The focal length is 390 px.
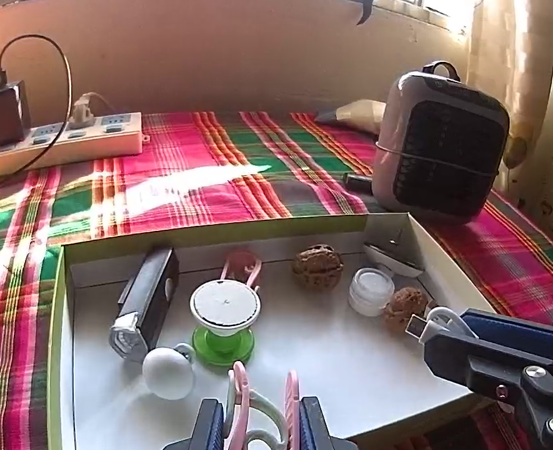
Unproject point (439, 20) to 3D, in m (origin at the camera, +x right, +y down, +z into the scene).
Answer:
(0.300, -0.400, 0.606)

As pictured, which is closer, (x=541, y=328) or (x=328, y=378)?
(x=541, y=328)

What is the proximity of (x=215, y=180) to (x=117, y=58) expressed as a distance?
0.315 m

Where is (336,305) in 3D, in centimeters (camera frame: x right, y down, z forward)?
(3.8, 4.9, 23.6)

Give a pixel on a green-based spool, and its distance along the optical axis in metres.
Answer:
(225, 319), 0.173 metres

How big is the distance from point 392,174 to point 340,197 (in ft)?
0.178

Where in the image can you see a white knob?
(169,373)

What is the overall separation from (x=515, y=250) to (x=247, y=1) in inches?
19.23

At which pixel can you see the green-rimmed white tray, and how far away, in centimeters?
[58,363], 14.4 centimeters

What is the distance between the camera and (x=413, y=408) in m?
0.180

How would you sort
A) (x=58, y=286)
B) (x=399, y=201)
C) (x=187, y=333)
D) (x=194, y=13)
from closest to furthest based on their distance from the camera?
(x=58, y=286), (x=187, y=333), (x=399, y=201), (x=194, y=13)

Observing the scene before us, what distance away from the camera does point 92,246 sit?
0.207 m

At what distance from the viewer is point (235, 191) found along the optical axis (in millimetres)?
339

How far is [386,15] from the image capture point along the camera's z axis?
1.887 feet

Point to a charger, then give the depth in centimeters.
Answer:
(7, 114), 33.2 centimeters

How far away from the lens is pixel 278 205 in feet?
1.085

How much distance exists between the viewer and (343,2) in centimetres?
54.8

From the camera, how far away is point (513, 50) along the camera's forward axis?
45.2 cm

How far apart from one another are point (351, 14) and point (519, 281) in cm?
48.2

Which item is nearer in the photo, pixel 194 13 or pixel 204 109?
pixel 194 13

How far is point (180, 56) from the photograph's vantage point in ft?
1.747
